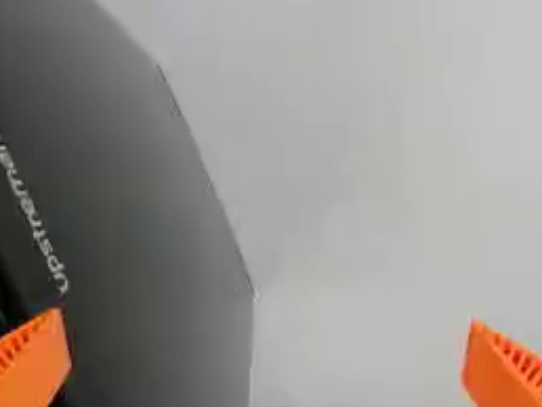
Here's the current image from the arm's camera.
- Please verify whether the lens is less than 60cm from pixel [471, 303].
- No
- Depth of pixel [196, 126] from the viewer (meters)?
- 0.959m
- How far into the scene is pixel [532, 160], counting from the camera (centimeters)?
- 97.5cm
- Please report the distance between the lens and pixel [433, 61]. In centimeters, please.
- 96.2cm
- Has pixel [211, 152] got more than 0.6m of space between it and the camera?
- Yes
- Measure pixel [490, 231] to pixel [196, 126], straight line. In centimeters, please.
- 60.3cm
